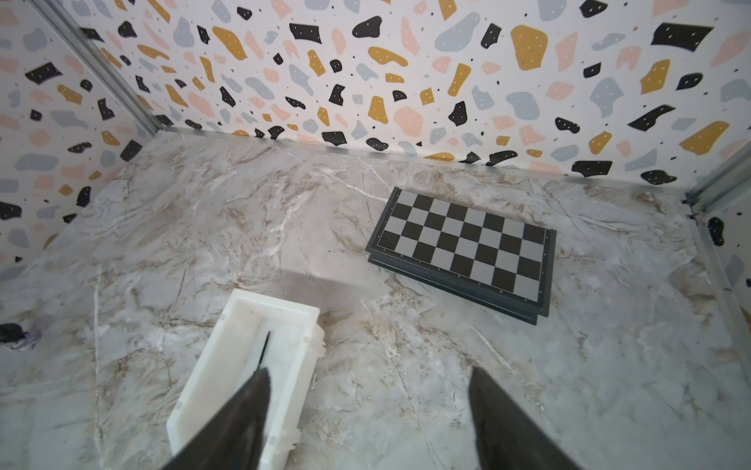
Q: For someone facing the lens head-on, which arm, right or left, could reach the white bin at (254, 314) without crossing their body?
A: right
Q: To look directly at the white bin at (254, 314), should a person sharing the camera's viewpoint turn right or left?
A: left
